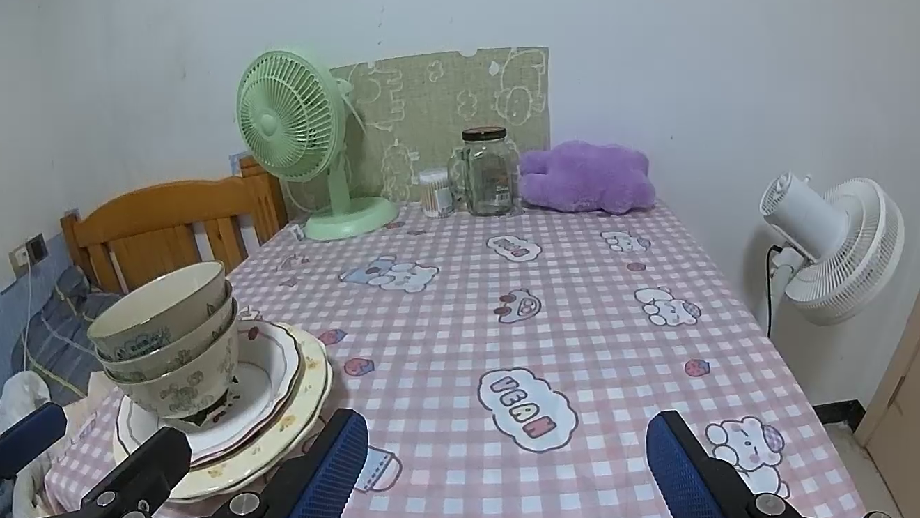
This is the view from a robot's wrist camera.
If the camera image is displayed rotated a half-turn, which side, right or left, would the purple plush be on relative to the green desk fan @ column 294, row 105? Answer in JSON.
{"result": "left"}
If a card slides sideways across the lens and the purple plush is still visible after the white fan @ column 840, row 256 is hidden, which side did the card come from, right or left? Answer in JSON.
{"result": "right"}
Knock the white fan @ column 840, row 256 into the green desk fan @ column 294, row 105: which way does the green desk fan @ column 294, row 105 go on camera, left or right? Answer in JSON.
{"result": "left"}
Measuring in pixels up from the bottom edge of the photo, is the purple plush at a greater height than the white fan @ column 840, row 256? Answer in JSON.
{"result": "yes"}
